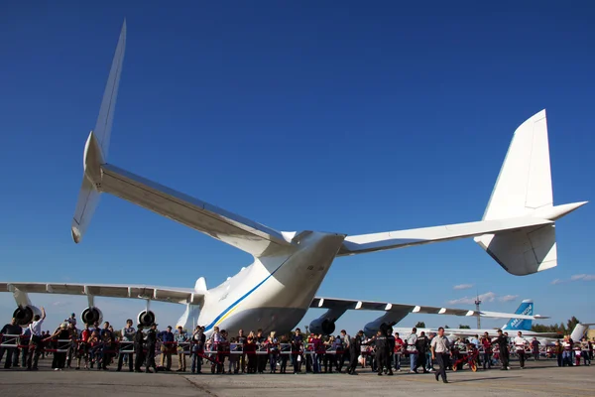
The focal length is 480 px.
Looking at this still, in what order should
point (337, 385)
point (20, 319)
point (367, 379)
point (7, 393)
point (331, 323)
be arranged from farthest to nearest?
point (331, 323) → point (20, 319) → point (367, 379) → point (337, 385) → point (7, 393)

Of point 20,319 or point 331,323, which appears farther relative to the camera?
point 331,323

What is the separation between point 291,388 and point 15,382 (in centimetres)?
400

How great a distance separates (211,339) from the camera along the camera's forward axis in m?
11.9

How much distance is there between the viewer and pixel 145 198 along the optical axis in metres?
8.21

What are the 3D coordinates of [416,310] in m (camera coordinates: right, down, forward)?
(5.08, 4.78, 20.36)

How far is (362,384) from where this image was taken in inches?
326

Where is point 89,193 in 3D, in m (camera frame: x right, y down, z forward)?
(-3.51, -0.09, 8.03)

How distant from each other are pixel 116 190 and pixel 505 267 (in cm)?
887

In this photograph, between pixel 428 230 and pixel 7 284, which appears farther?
pixel 7 284

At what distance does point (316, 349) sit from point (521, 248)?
5638 mm

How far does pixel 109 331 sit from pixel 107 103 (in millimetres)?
6033

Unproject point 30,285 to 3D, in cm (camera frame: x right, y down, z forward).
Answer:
(-969, 314, 1722)

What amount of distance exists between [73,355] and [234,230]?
1107 cm

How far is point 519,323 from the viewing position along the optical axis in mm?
35188

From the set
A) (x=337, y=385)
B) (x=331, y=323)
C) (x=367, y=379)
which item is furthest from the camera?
(x=331, y=323)

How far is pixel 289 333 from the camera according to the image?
14164 millimetres

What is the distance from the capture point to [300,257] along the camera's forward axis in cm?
1121

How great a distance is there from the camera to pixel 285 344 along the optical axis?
41.1 feet

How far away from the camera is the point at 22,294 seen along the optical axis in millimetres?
16984

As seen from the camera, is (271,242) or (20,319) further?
(20,319)

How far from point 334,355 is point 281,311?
1992 mm

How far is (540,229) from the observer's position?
34.3 ft
